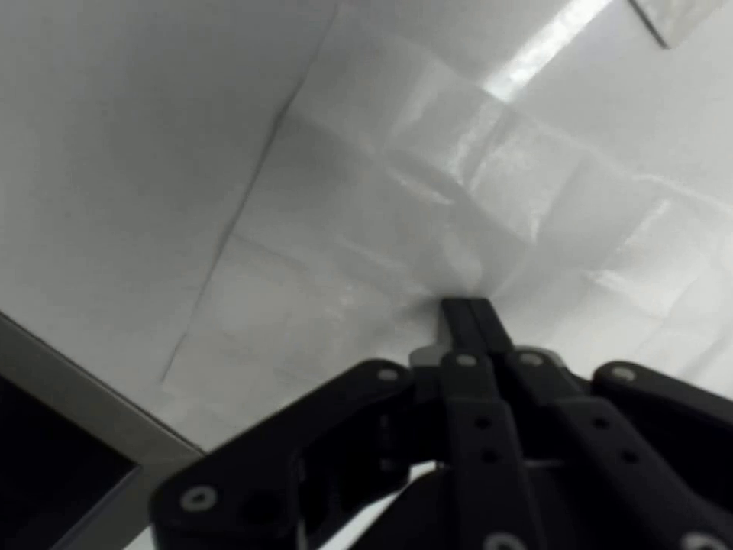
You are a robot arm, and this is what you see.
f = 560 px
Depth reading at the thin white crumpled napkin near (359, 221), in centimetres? Looks like 16.1 cm.
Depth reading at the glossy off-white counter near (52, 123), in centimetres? Looks like 14.5 cm.
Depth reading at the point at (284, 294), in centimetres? Looks like 16.8 cm.
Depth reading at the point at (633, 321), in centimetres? Looks like 17.9 cm.
